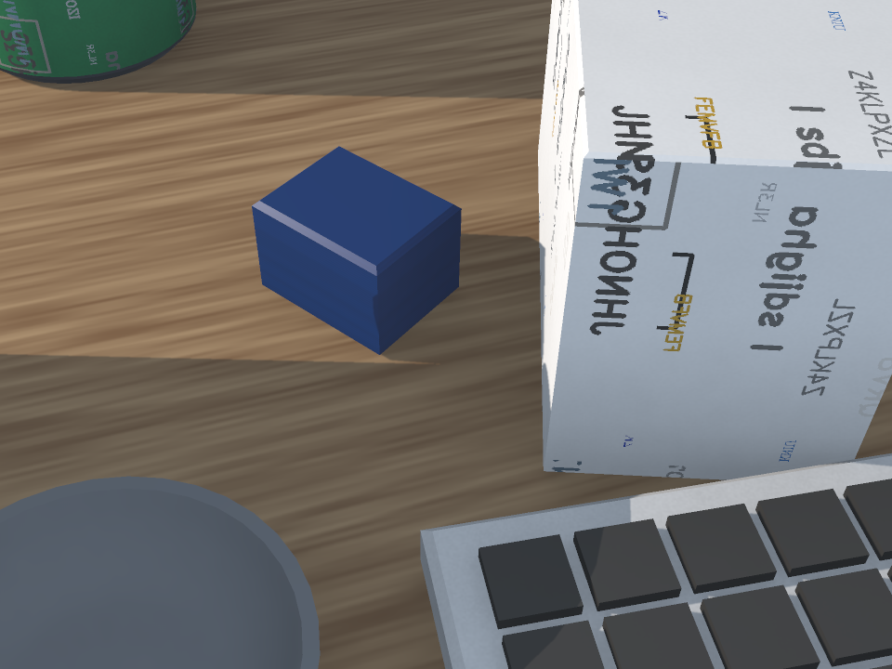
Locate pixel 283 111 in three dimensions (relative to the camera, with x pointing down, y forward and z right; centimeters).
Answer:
(-6.8, 34.6, -4.9)

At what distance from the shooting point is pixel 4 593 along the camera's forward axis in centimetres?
21.7

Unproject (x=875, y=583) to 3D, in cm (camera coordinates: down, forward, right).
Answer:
(4.7, 21.3, 8.0)

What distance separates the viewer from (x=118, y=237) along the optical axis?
0.304m

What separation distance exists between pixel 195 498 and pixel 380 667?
1.90 inches

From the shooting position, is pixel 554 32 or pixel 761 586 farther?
pixel 554 32

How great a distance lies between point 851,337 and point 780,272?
0.023 m

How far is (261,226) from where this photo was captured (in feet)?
0.899

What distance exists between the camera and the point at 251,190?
319 millimetres

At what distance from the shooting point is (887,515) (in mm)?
224

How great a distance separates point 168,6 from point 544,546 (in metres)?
0.224

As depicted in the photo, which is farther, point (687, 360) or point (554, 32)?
point (554, 32)

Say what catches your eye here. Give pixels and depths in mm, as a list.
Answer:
- block (359, 247): 260 mm

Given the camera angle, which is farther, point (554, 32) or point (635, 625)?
point (554, 32)

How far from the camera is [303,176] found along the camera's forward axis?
27.8cm

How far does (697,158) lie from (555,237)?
0.200 feet

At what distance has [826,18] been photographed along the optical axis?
22.2 centimetres

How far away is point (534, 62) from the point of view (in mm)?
368
